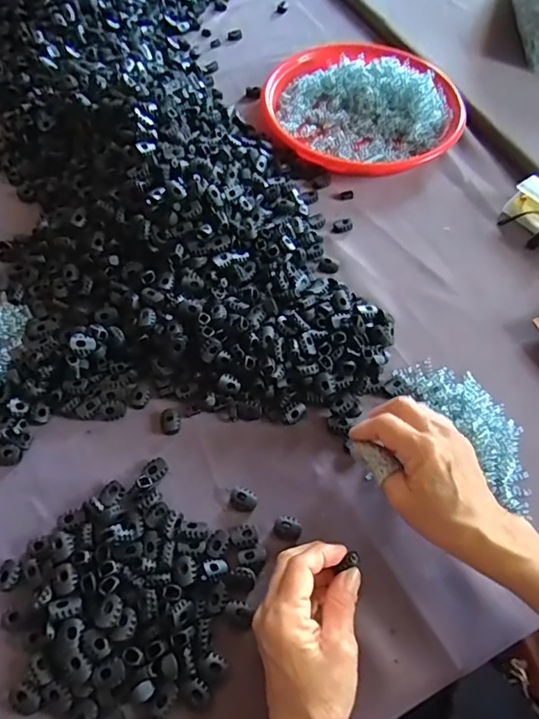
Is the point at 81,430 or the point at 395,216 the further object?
the point at 395,216

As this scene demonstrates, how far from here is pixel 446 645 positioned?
370 mm

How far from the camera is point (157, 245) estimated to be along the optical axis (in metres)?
0.501

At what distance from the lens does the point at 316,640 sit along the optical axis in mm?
321

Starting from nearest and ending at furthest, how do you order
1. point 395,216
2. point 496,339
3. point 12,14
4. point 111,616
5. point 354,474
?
point 111,616
point 354,474
point 496,339
point 395,216
point 12,14

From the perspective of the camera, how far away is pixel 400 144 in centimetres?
64.9

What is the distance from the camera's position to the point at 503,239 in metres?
0.581

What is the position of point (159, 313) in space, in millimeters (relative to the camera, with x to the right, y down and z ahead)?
(-101, -42, 470)

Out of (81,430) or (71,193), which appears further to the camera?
(71,193)

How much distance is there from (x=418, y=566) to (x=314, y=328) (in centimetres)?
21.8

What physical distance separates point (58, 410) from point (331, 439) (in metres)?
0.244

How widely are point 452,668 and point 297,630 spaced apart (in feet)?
0.433

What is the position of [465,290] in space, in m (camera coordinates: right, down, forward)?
(0.205, -0.073, 0.534)

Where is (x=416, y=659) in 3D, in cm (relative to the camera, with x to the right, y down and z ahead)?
(10.5, 21.5, 36.5)

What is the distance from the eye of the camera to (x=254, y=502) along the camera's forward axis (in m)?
0.413

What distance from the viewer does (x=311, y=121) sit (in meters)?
0.673

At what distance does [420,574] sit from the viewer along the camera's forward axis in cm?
39.4

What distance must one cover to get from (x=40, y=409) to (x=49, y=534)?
0.358ft

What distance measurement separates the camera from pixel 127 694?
34.2 centimetres

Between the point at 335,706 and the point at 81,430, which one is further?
the point at 81,430

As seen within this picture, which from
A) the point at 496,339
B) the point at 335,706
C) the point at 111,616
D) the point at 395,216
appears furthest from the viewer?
the point at 395,216

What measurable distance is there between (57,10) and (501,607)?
34.35 inches

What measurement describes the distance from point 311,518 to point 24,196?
486 millimetres
